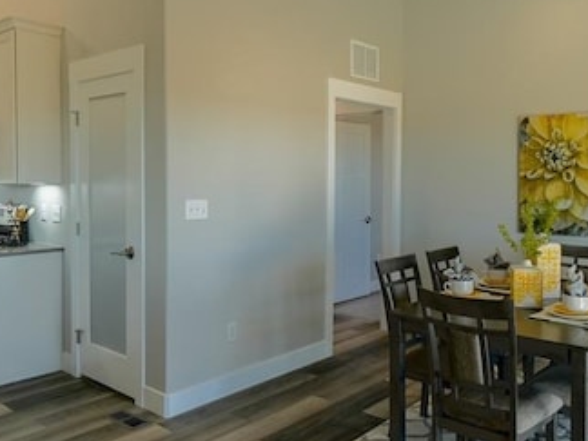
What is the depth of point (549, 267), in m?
3.287
